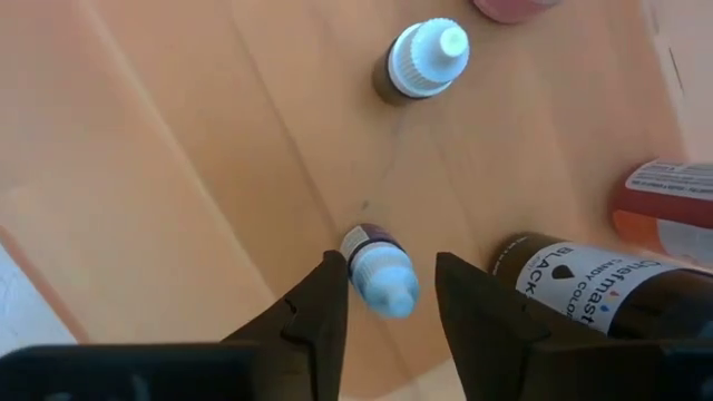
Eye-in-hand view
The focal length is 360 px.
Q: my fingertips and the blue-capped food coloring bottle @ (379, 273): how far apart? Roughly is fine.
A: About 2cm
